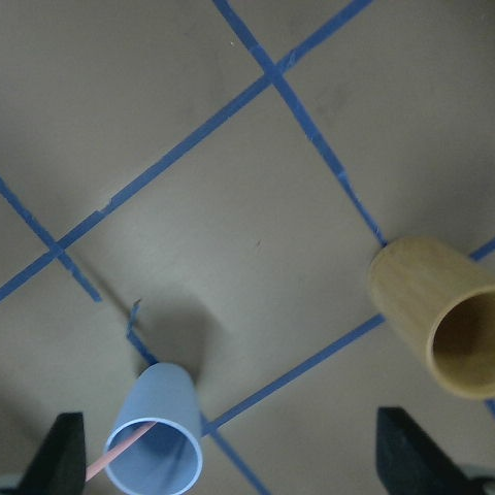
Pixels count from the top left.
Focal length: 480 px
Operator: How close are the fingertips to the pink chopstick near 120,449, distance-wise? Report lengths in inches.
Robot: 10.0 in
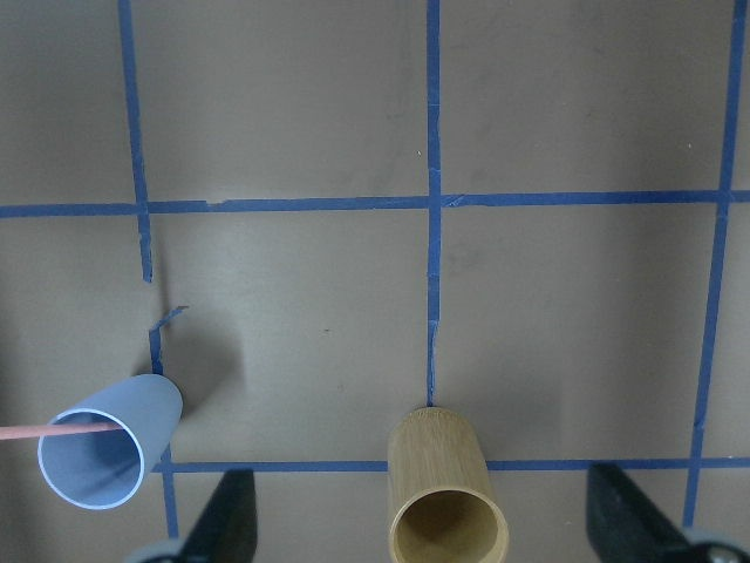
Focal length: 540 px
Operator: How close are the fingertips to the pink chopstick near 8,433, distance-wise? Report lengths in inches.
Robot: 13.5 in
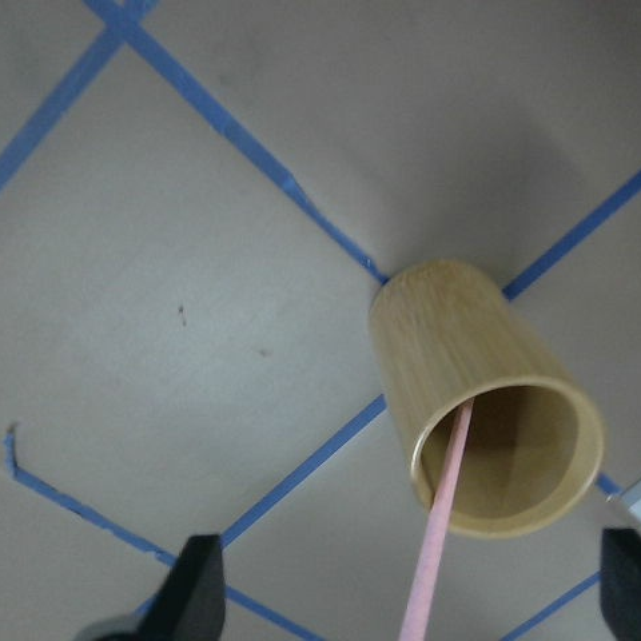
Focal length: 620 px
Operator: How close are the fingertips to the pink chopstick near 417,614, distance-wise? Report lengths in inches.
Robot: 2.0 in
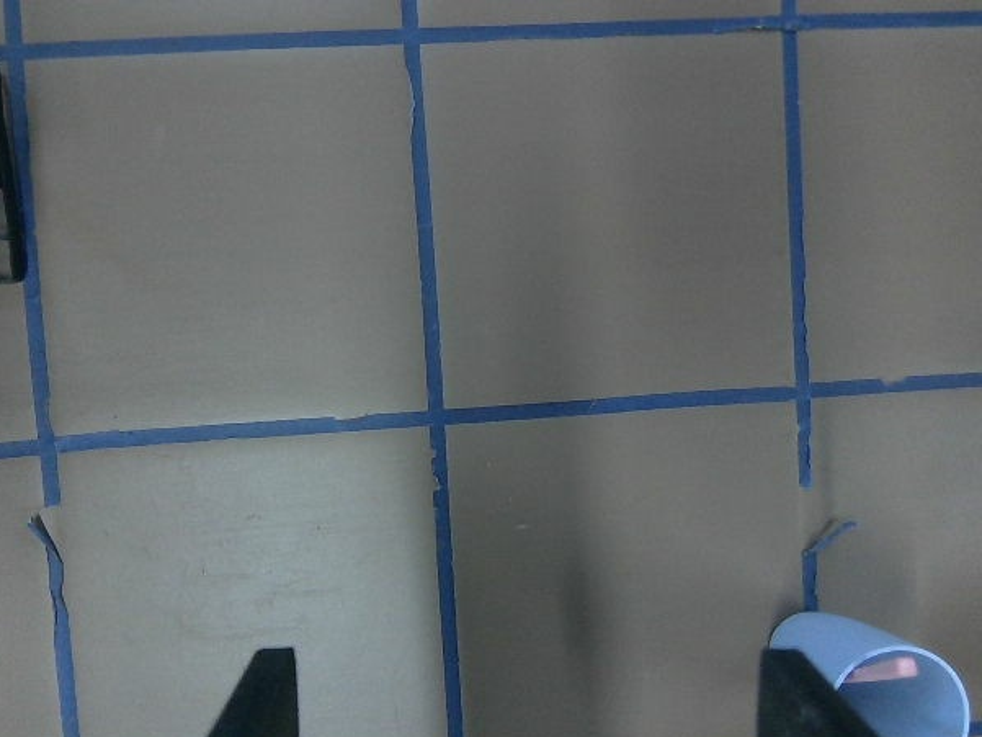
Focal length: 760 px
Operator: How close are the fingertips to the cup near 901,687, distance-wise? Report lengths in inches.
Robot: 15.4 in
